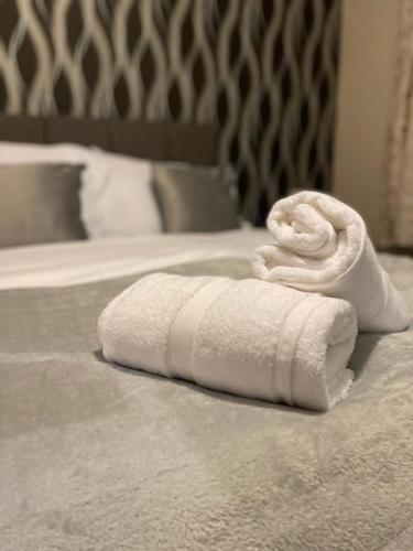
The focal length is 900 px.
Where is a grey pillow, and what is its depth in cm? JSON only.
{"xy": [195, 197], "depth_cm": 434.8}
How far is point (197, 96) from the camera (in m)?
4.981
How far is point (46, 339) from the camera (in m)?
2.730
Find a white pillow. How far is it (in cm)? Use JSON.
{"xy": [120, 197], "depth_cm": 415.1}
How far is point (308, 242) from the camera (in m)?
2.503
